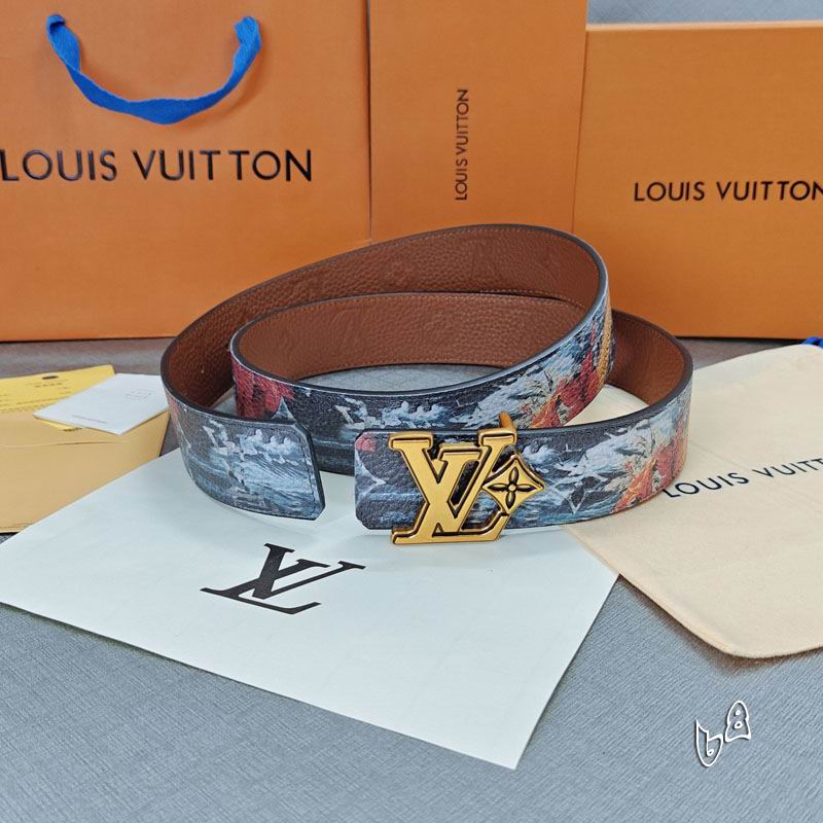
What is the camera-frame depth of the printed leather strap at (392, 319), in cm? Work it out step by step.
Opposite edges: (169, 406), (692, 361)
Actual size across the line of sight ≈ 23.3 cm
Size in the image = √((692 − 169)² + (406 − 361)²) = 525 px
Focal length ≈ 980 px
Distance from the camera = focal length × actual size ÷ size in the image = 980 × 23.3 ÷ 525 = 43.5 cm
